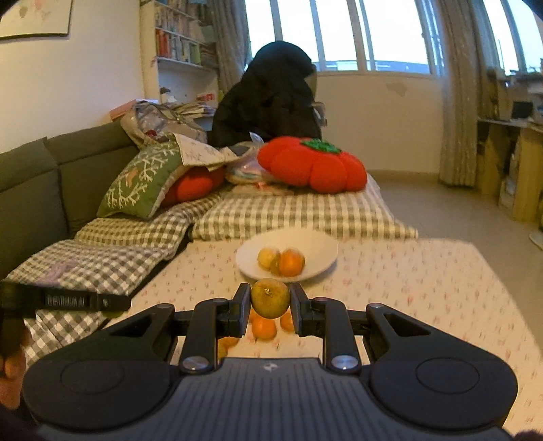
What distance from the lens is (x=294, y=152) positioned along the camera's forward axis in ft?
2.403

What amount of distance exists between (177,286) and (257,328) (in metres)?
0.247

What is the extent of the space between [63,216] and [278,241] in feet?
2.749

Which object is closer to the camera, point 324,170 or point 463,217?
point 324,170

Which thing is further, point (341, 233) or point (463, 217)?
point (463, 217)

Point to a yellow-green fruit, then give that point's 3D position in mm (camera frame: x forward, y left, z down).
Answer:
(270, 297), at (122, -1, 33)

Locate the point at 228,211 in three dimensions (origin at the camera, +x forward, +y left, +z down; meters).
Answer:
(0.704, 0.113, -0.054)

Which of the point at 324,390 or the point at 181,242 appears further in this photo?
the point at 181,242

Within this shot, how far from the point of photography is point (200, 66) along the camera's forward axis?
6.181ft

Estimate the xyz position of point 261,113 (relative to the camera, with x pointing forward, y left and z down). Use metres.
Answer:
(1.350, 0.047, -0.678)

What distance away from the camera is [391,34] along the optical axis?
5.633 feet

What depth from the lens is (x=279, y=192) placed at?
788mm

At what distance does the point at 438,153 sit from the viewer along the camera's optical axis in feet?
6.686

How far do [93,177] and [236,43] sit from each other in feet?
6.445

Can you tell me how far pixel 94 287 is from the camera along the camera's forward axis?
43.7 cm

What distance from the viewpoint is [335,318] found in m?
0.081

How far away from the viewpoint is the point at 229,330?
0.090 m

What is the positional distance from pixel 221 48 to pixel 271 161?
2.042 metres
